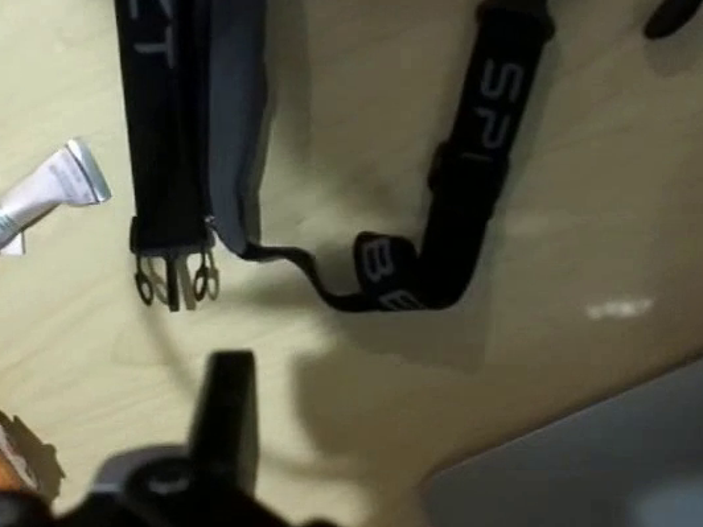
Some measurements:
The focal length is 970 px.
- Out of point (165, 436) and the belt @ (490, 98), which is closer in?
- The belt @ (490, 98)
- Which is more close to camera, point (601, 418) or point (505, 7)?
- Point (505, 7)
- Depth of point (627, 135) from the viewer? Roughly is fine.
- 42 centimeters
- How far into the scene is point (78, 462), counting from the camera? Roughly is fine.
- 48 centimeters
- Is point (641, 9) more than 90 centimeters from where the picture was taken? Yes or no?
- No
- What is the distance between the camera and point (586, 392)? Roughly is fine.
- 47 centimeters
- Please determine how far apart the belt @ (490, 98) and point (586, 392) are. Roughly is fine.
- 16 centimeters
- How long would a straight line from point (641, 9) to point (78, 462) be? Roughly is fine.
- 33 centimeters
